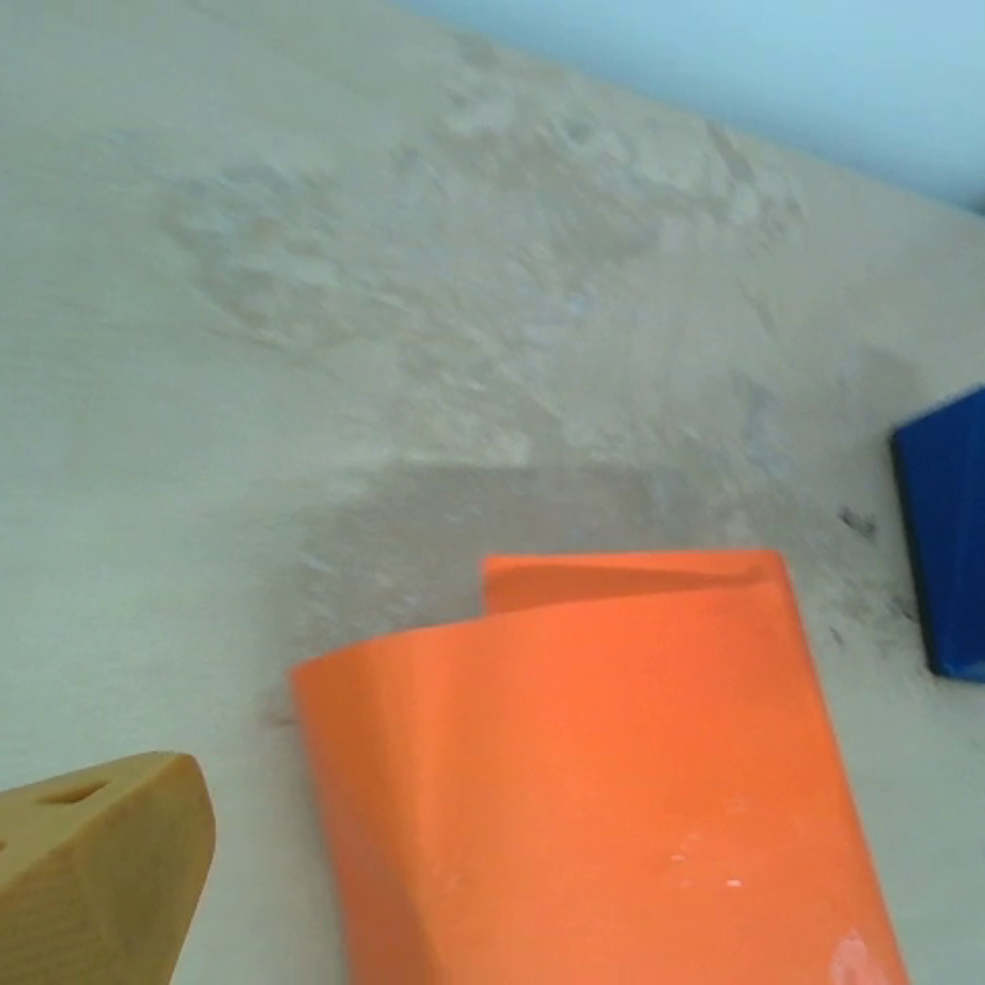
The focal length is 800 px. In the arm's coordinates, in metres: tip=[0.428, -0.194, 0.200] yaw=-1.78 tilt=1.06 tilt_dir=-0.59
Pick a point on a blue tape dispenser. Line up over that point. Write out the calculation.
Blue tape dispenser: at (979, 534)
Where the gripper would land: (247, 848)
Offset right in the image ≈ 0.326 m
Offset up in the image ≈ 0.163 m
Image right, in the arm's axes = (cos(yaw), sin(yaw)) = (cos(-1.78), sin(-1.78)) = (-0.208, -0.978)
Image up, in the arm's axes = (-sin(yaw), cos(yaw)) = (0.978, -0.208)
Move = offset right × image right + offset up × image up = 0.326 × (-0.208, -0.978) + 0.163 × (0.978, -0.208) = (0.092, -0.353) m
Goal = tip + move = (0.428, -0.194) + (0.092, -0.353) = (0.520, -0.547) m
Distance to move = √(0.092² + (-0.353)²) = 0.365 m
Lined up to begin with (within 0.02 m)? 0.365 ≥ 0.02, so no
